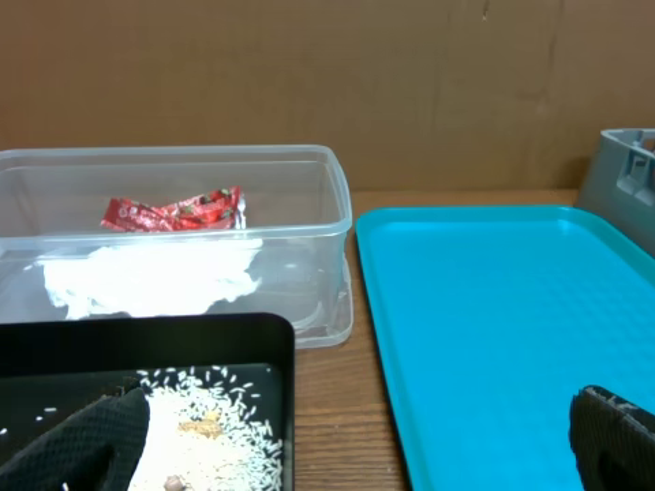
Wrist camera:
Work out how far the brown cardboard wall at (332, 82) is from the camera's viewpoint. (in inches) Roughly 21.8 in.
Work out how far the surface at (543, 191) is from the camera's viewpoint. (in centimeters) It's 63.5 cm away.
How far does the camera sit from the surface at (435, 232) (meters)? Roughly 0.517 m.
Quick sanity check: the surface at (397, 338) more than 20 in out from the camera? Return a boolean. false
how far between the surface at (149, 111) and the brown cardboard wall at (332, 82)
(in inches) ~9.0 in
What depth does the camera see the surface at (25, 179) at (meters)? 0.439 m.
